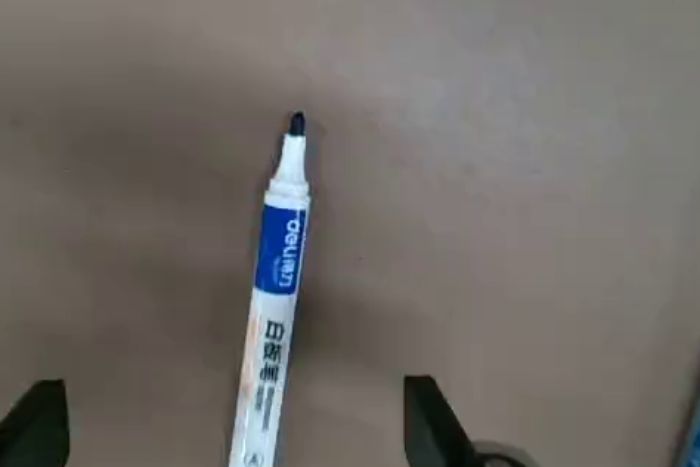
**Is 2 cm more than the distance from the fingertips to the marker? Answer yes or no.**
no

